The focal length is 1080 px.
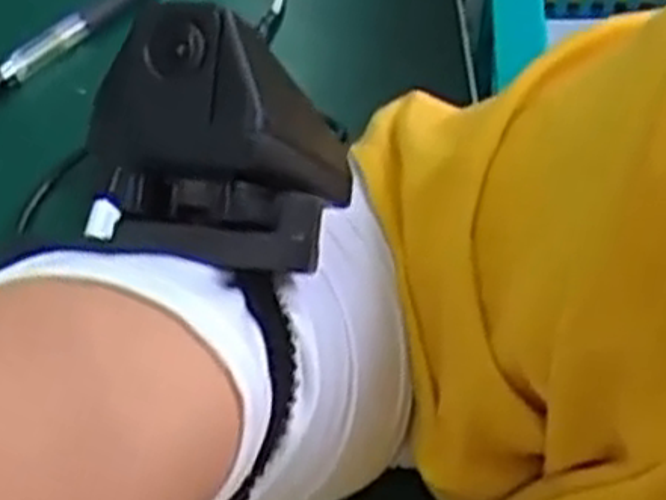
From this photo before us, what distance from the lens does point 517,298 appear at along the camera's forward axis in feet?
0.799

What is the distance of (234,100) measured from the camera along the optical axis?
17.9cm

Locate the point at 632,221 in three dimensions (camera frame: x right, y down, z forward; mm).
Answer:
(59, -6, 221)

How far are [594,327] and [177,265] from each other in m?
0.091

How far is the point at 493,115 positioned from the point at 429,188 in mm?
28

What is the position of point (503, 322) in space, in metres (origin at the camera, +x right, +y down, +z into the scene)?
(0.038, 0.016, 0.248)

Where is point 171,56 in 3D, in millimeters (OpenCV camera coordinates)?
(-27, -33, 181)

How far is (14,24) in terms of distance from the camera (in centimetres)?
53.2

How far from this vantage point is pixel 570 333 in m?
0.233

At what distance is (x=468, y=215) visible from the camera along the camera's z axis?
0.256 m

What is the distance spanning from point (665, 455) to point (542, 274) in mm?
44

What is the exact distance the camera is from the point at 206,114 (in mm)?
180

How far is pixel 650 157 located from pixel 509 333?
0.052 m

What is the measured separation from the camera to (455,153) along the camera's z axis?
271 mm

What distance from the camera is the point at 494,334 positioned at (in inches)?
9.91

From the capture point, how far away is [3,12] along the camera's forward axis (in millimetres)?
524

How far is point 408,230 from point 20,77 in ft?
0.764
